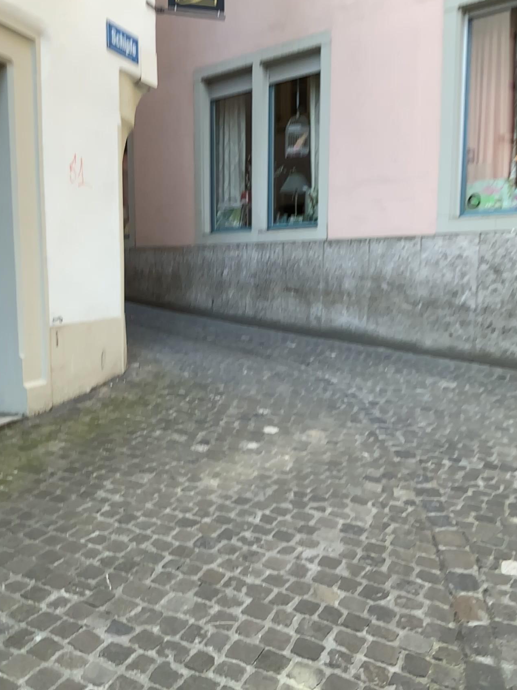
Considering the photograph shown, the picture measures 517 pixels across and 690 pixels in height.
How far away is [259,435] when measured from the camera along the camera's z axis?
4.01 metres

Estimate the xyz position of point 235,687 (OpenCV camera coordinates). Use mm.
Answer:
(-67, 989, 1853)

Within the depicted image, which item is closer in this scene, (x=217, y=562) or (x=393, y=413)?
(x=217, y=562)

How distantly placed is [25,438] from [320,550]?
214 cm

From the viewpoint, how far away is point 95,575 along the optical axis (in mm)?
2420

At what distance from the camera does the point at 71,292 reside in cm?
494

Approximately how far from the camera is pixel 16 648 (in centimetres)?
202

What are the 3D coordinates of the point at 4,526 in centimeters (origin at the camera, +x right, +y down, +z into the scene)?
(-111, 79, 279)

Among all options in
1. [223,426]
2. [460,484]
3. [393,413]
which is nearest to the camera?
[460,484]

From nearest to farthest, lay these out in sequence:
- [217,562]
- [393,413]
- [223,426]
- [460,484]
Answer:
[217,562]
[460,484]
[223,426]
[393,413]

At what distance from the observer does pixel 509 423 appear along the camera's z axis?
426 cm

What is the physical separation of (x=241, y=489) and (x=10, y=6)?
127 inches

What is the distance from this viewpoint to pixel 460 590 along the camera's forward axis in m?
2.35

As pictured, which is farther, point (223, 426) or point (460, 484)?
point (223, 426)

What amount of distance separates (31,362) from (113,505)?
5.94ft

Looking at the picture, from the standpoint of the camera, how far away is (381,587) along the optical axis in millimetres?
2364

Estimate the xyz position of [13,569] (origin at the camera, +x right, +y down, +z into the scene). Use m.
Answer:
(-0.94, 0.86, 2.46)

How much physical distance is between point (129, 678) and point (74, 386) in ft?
10.4

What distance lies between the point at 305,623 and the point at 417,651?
366 mm

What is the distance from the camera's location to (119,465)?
11.4 ft

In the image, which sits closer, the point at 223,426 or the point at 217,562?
the point at 217,562

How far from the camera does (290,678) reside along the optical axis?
1891 millimetres

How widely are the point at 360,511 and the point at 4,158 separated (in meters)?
3.19
